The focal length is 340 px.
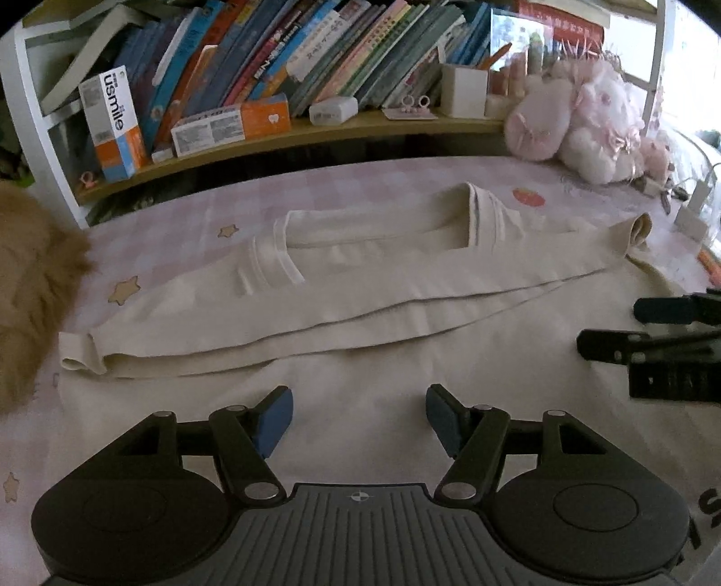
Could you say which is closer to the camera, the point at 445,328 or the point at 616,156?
the point at 445,328

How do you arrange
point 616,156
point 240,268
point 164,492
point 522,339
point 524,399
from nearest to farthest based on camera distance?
point 164,492 → point 524,399 → point 522,339 → point 240,268 → point 616,156

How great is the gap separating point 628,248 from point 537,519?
30.1 centimetres

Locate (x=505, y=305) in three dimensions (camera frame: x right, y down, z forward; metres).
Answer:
(0.093, -0.004, 0.201)

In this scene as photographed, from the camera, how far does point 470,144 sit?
414mm

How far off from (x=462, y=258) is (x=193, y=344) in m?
0.18

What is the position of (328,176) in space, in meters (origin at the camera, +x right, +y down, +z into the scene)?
(-0.034, -0.146, 0.343)

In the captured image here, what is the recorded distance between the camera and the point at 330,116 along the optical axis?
35.5cm

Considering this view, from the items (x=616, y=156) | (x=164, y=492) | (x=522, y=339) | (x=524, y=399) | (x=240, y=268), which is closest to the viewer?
(x=164, y=492)

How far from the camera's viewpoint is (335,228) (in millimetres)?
259

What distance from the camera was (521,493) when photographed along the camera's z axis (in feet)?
0.18

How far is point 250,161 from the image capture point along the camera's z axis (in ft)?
1.33

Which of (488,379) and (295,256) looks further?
(295,256)

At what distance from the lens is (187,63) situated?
294mm

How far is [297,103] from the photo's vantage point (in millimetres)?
376

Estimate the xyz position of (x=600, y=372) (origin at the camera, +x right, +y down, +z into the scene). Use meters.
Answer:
(0.146, 0.037, 0.165)

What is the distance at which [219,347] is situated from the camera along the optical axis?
17.9 cm

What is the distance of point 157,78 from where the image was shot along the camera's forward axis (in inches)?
11.46

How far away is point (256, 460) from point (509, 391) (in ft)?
0.46

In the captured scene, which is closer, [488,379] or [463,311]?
[488,379]

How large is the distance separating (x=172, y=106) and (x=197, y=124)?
7.3 centimetres

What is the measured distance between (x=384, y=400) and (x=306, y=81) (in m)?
0.40

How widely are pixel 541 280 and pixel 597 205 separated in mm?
205
